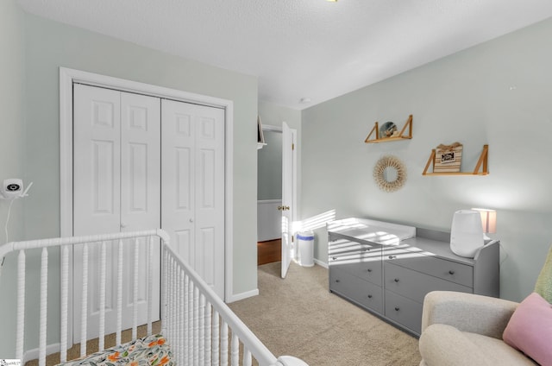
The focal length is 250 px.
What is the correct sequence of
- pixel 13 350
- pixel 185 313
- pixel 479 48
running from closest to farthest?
pixel 185 313 → pixel 13 350 → pixel 479 48

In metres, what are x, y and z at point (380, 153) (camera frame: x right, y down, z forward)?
(1.19, -0.34, 2.91)

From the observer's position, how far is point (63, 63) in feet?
6.11

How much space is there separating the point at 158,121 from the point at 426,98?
2.52 metres

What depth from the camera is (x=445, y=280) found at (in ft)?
6.20

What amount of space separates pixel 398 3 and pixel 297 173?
8.71ft

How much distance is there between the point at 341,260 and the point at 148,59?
265 centimetres

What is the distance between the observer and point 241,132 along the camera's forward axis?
2.69 meters

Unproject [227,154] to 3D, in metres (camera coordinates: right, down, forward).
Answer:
(-0.49, -0.28, 2.59)

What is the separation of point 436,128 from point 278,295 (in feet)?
7.62

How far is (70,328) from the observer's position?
190 centimetres

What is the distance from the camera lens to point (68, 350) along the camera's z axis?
1859 millimetres

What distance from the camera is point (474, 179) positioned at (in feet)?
7.06

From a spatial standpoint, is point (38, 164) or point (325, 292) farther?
point (325, 292)

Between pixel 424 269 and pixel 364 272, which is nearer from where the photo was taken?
pixel 424 269

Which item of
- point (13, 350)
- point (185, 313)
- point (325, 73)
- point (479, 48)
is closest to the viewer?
point (185, 313)

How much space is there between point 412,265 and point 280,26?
84.1 inches

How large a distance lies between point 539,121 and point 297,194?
2.77 metres

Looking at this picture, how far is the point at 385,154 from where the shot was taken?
285cm

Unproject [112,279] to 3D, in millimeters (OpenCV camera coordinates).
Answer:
(-1307, 769, 2039)

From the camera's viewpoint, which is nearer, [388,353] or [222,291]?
[388,353]

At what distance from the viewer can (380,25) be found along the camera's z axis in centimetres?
184

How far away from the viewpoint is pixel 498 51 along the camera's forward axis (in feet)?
6.59
